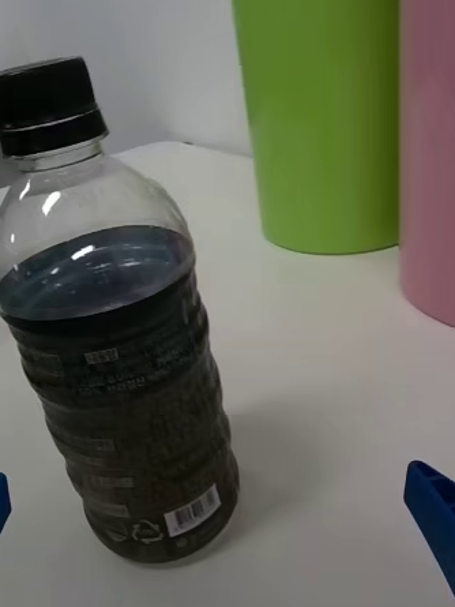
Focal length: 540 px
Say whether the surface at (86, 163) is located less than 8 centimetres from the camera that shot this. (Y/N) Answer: N
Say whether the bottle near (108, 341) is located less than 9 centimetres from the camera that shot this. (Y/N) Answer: N
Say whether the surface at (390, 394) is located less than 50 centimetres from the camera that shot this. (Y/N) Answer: Y
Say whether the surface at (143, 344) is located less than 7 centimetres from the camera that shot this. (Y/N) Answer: N
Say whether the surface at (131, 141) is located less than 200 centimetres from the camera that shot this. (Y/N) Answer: Y
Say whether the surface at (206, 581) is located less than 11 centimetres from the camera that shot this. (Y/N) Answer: N
